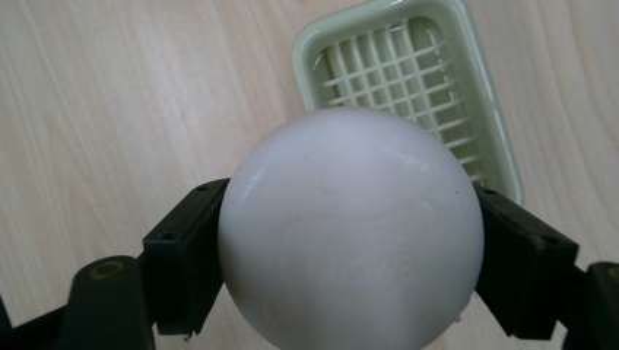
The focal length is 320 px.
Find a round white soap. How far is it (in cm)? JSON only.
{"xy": [351, 229], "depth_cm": 6.7}
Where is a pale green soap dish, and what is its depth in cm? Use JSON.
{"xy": [387, 54], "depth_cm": 15.8}
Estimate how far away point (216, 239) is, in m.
0.080
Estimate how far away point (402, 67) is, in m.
0.158
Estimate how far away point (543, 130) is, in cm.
17.3
